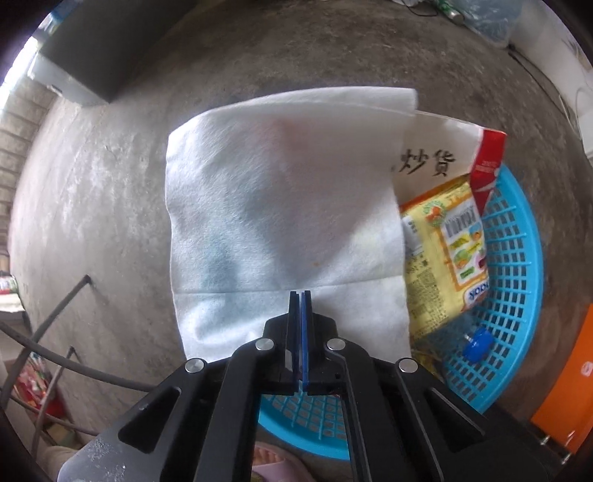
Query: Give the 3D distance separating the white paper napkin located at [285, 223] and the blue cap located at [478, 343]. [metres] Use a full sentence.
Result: The distance separating the white paper napkin located at [285, 223] and the blue cap located at [478, 343] is roughly 0.172 metres.
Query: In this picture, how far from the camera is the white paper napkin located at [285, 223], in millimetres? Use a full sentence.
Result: The white paper napkin located at [285, 223] is at a depth of 119 millimetres.
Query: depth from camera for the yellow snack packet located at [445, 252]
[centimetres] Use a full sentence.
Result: The yellow snack packet located at [445, 252] sits 12.2 centimetres from the camera.
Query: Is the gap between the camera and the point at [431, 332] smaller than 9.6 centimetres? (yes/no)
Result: no
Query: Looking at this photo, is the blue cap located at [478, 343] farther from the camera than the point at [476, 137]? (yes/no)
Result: yes
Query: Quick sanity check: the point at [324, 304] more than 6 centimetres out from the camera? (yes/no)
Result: yes
